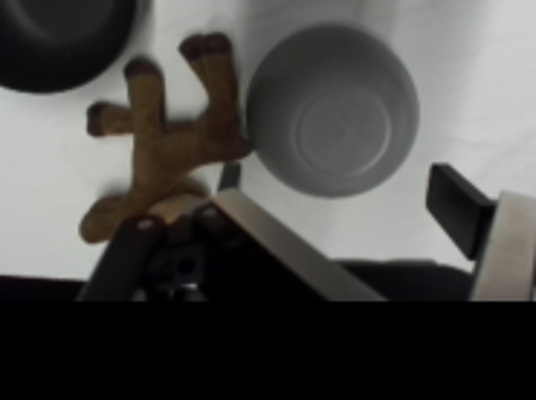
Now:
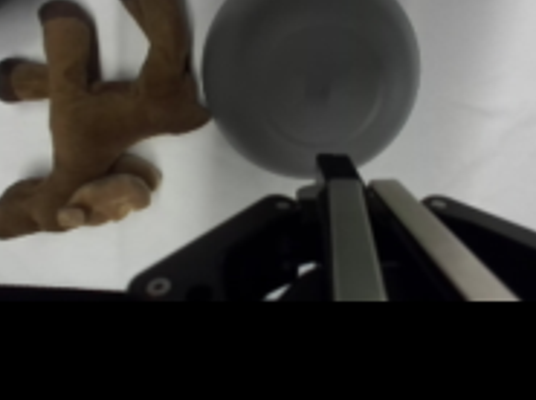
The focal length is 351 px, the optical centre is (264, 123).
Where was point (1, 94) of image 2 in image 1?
[91, 131]
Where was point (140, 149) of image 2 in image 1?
[194, 172]
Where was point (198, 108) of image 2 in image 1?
[243, 142]
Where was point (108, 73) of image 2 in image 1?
[172, 114]
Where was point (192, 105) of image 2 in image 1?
[240, 141]
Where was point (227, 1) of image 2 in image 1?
[267, 59]
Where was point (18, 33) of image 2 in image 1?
[104, 83]
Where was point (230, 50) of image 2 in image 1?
[272, 101]
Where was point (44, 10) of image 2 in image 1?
[129, 68]
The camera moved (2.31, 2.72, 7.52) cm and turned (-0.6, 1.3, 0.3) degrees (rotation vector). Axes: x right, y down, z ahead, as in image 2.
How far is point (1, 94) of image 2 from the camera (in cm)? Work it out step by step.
Match in image 1: (91, 131)
Lens distortion: small
Without the rotation = (91, 131) rotated by (0.6, -1.3, -0.3) degrees = (81, 128)
Disparity in x = 81 - 1 = 80 px
Pixels from centre = 81 - 264 = -183 px
Depth = (focal length * move right - pixels from centre * move ahead) / disparity = (351 * 2.31 - (-183) * 7.52) / 80 = (810.81 - (-1376.16)) / 80 = 2186.97 / 80 = 27.3 cm
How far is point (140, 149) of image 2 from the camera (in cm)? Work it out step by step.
Match in image 1: (194, 172)
Lens distortion: small
Without the rotation = (194, 172) rotated by (0.6, -1.3, -0.3) degrees = (186, 169)
Disparity in x = 186 - 140 = 46 px
Pixels from centre = 186 - 264 = -78 px
Depth = (focal length * move right - pixels from centre * move ahead) / disparity = (351 * 2.31 - (-78) * 7.52) / 46 = (810.81 - (-586.56)) / 46 = 1397.37 / 46 = 30.4 cm
